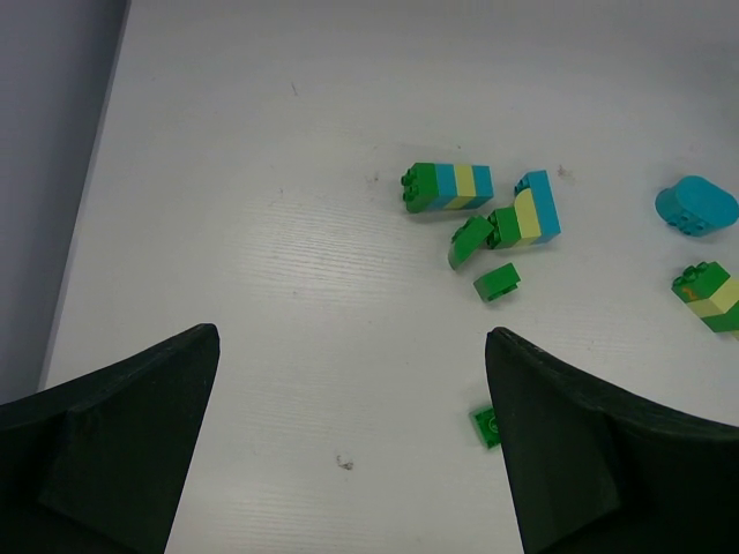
Of point 356,23 and point 215,353, the shallower in depth is point 215,353.
From where the picture was taken, point 685,147 is about 0.465 m away.
In camera coordinates, point 349,294 has a depth of 0.431 m.
Measured in 3D, the distance from point 505,28 to point 113,241 is 0.471 m.
